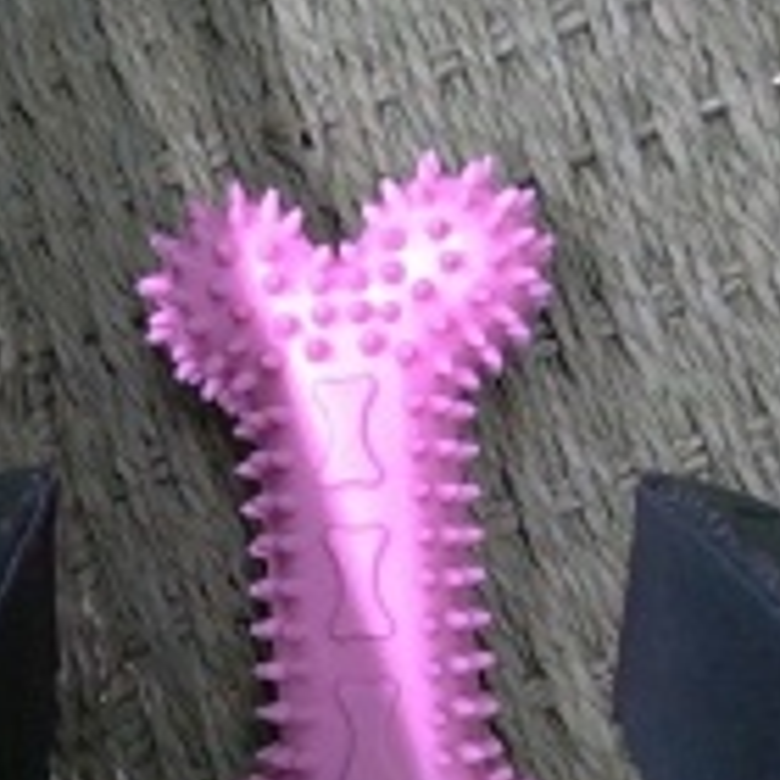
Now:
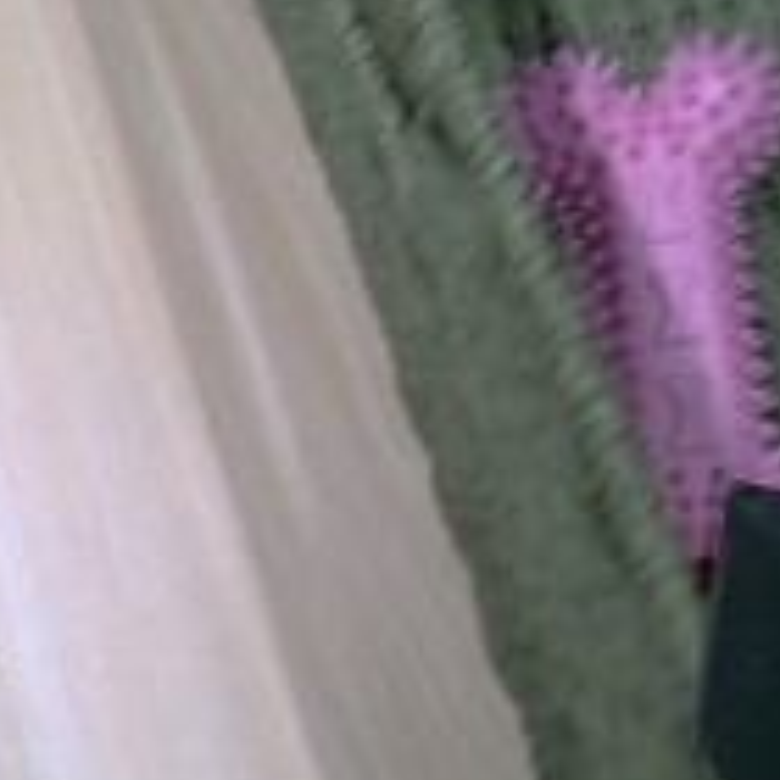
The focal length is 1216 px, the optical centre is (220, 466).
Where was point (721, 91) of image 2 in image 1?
[438, 259]
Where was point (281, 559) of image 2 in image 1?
out of view
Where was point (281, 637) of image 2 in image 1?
out of view
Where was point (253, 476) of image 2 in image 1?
out of view
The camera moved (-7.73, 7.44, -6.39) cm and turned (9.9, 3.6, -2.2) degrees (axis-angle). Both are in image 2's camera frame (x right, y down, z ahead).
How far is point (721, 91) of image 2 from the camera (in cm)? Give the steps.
In image 1: (438, 259)
Lens distortion: small
With the camera's turn undone = (438, 259) rotated by (-9.9, -3.6, 2.2) degrees = (361, 479)
Parallax in y = 479 - 91 = 388 px
Pixels from centre = 479 - 466 = 13 px
Depth = (focal length * move down - pixels from centre * move ahead) / parallax = (1216 * 7.44 - 13 * (-6.39)) / 388 = (9047.04 - (-83.07)) / 388 = 9130.11 / 388 = 23.5 cm
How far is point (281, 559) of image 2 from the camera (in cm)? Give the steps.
In image 1: out of view, so can't triangulate
Estimated depth ≈ 25.5 cm
